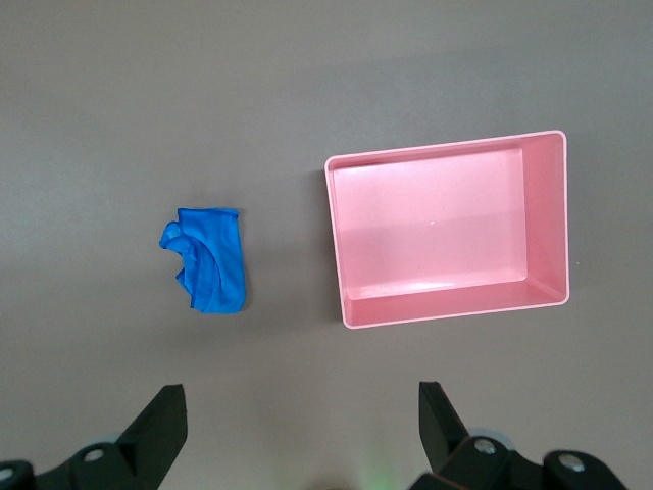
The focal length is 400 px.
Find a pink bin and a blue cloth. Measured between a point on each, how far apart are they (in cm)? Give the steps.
Pink bin: pixel (452, 229), depth ~ 63.1 cm
Blue cloth: pixel (205, 237), depth ~ 61.5 cm
Gap in the image plane ~ 39.0 cm
Depth gap = 63.1 - 61.5 = 1.6 cm
Distance = sqrt(gap in the image plane**2 + depth gap**2) = sqrt(39.0**2 + 1.6**2) = 39.0 cm
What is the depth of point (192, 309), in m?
0.664
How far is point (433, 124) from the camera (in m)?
0.605
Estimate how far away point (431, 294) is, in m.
0.639
